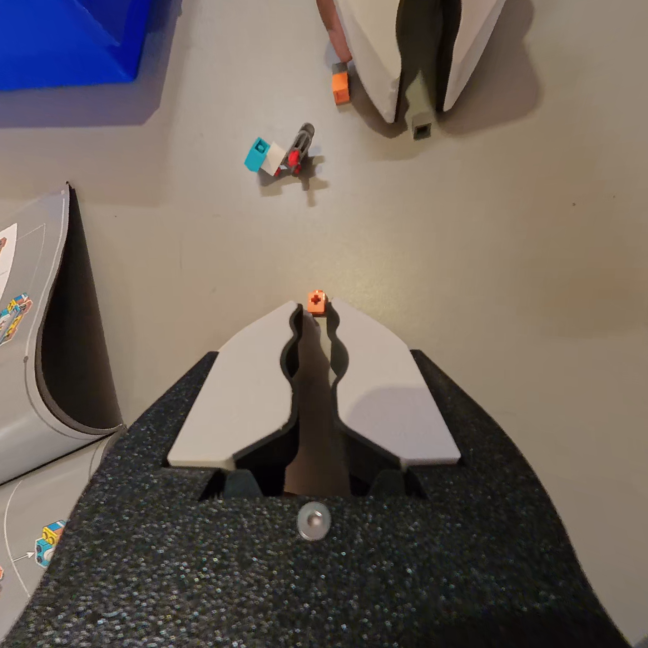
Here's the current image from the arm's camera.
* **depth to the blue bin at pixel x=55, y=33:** 15.7cm.
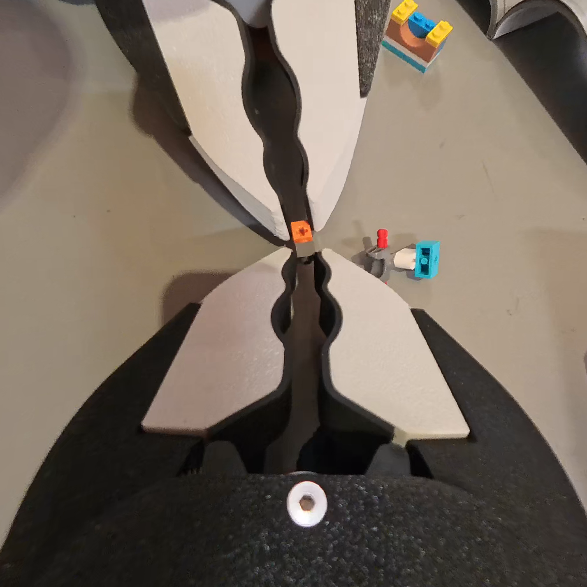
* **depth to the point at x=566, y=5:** 15.6cm.
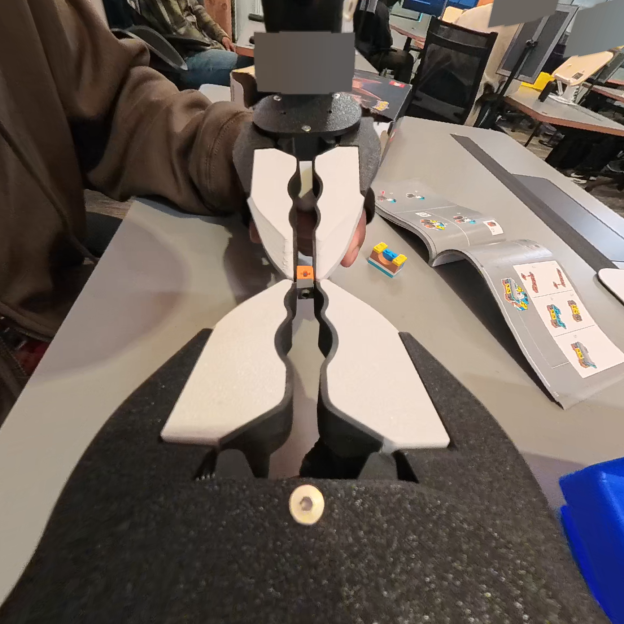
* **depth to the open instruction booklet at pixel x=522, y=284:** 28.5cm.
